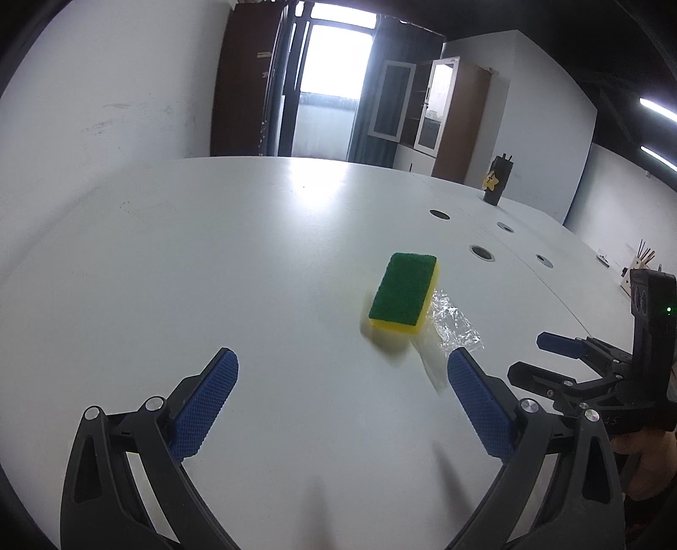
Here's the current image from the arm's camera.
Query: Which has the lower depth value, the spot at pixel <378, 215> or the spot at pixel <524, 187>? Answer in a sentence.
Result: I'd say the spot at pixel <378, 215>.
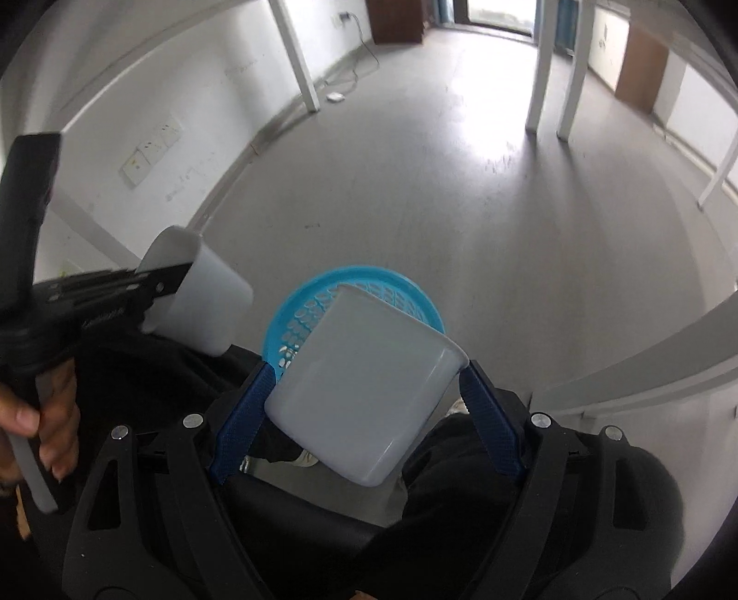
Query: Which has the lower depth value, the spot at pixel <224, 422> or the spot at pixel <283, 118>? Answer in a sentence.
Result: I'd say the spot at pixel <224, 422>.
